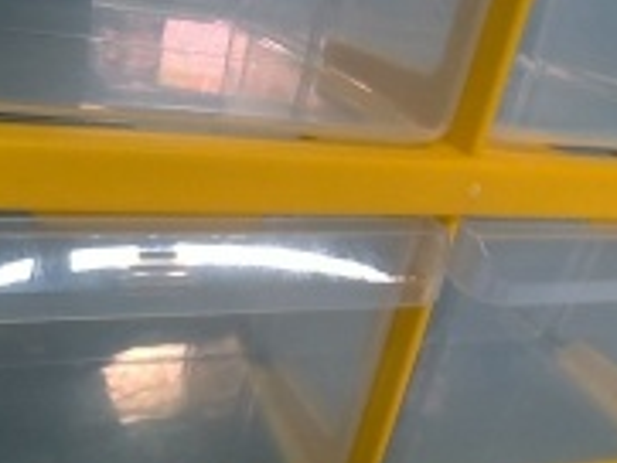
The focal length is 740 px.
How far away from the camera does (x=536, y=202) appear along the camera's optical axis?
15.8 cm

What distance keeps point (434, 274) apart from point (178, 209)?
53mm

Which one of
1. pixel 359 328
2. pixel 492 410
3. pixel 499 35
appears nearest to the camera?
pixel 499 35

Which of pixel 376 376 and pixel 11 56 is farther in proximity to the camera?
pixel 376 376

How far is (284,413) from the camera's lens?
165 mm

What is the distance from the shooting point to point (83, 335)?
0.139 meters

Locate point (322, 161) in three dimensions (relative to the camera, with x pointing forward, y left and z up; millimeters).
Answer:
(131, -2, 12)

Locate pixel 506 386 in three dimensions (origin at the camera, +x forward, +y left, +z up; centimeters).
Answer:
(19.8, -5.1, -4.1)

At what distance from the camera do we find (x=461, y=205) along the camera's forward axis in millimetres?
148

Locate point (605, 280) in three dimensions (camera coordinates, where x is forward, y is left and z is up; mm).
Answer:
(168, -63, -11)

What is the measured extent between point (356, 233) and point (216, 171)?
0.032 m

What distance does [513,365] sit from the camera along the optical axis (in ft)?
0.643

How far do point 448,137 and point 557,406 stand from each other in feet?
0.331

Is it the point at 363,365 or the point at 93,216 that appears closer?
the point at 93,216

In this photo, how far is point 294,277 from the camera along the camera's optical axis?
0.134 m

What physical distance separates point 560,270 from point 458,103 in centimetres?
4.4

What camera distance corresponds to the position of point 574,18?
0.152 metres

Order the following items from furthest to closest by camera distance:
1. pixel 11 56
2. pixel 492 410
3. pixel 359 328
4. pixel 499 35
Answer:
pixel 492 410 > pixel 359 328 > pixel 499 35 > pixel 11 56

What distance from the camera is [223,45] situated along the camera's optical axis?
0.404 feet

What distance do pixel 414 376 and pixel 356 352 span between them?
20 millimetres

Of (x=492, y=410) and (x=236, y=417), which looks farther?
(x=492, y=410)

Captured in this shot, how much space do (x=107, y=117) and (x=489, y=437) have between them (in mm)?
139

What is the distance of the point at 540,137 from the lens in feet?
0.527
